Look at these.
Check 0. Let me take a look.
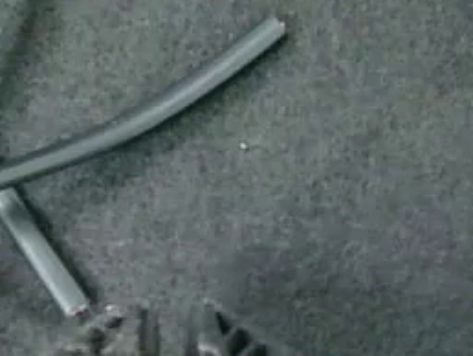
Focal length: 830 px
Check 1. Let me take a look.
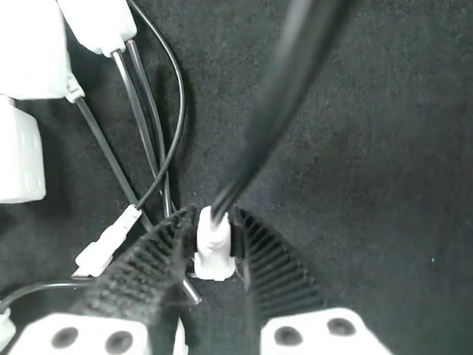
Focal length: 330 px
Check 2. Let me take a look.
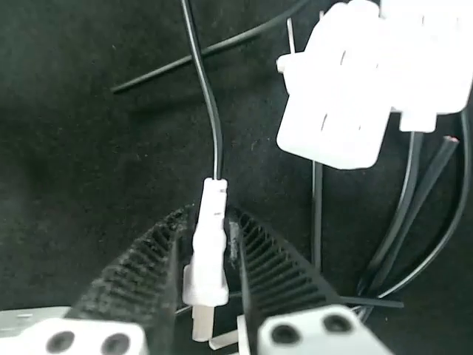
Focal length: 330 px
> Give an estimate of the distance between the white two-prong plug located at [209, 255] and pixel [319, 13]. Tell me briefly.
Estimated: 106 millimeters.
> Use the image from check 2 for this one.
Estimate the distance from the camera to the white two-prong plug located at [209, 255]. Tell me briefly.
Estimated at 117 millimeters.
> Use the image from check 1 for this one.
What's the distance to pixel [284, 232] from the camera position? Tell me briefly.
Around 177 millimeters.
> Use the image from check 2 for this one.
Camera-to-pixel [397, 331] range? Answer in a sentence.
It's about 149 millimeters away.
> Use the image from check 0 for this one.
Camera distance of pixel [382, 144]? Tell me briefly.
Looks like 136 millimeters.
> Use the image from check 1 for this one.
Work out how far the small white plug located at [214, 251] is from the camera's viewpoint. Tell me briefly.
127 millimeters, roughly.
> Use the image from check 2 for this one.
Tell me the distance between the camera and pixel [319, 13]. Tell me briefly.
Around 139 millimeters.
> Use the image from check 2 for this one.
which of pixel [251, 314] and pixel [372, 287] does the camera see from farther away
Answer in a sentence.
Pixel [372, 287] is further away.
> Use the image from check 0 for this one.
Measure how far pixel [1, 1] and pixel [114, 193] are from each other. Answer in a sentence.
The distance is about 40 millimeters.
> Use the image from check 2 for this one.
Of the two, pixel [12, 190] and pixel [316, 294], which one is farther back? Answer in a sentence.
Pixel [12, 190] is farther.
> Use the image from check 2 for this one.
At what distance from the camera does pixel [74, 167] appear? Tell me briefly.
Roughly 152 millimeters from the viewpoint.
